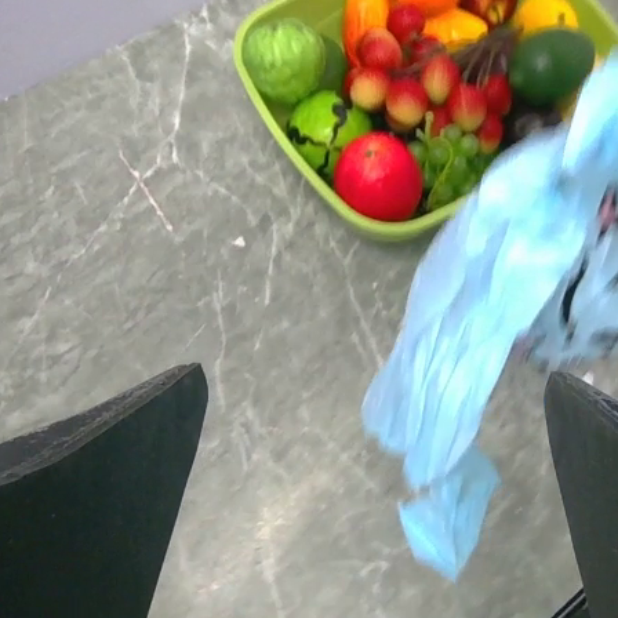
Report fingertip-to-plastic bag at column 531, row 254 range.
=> 11.8 cm
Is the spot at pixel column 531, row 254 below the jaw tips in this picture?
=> no
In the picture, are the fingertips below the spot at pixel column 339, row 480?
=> no
